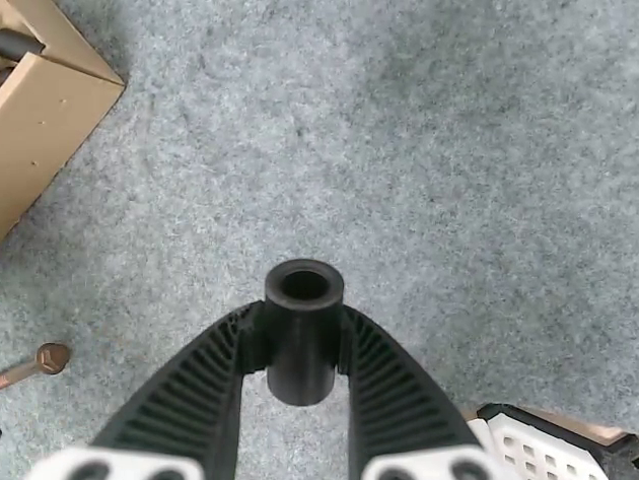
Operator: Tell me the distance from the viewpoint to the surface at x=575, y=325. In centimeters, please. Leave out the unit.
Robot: 23.5
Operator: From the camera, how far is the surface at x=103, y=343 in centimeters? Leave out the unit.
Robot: 29.9
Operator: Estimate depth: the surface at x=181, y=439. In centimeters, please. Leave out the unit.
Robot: 8.3
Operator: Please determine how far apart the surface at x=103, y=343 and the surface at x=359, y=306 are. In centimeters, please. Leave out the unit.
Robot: 16.9
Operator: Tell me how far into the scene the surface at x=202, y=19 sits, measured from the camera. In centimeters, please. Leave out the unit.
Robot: 26.7
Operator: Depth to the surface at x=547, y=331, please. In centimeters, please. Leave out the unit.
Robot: 23.8
